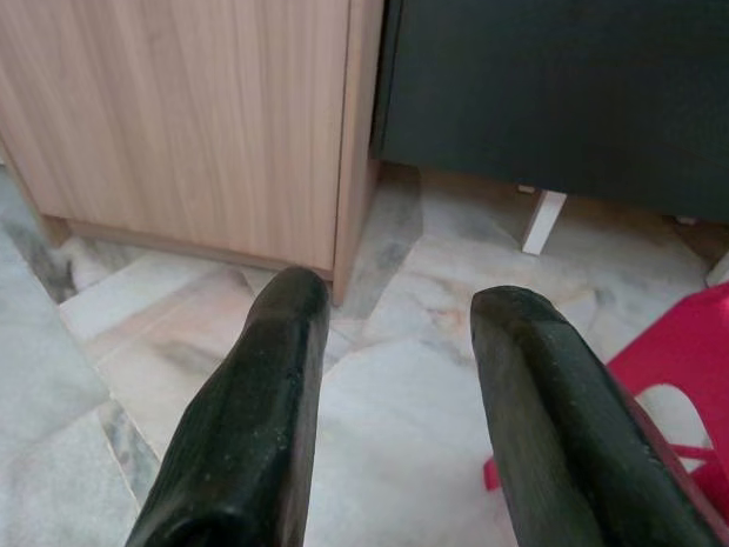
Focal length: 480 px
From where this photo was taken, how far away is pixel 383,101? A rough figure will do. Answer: It's about 761 mm away.
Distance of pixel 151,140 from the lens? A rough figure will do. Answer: Roughly 693 mm.
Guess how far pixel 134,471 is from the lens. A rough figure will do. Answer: 640 mm.
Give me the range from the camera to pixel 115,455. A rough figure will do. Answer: The depth is 651 mm.
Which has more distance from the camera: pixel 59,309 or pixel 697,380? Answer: My answer is pixel 59,309.
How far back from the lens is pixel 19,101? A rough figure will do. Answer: 684 mm.
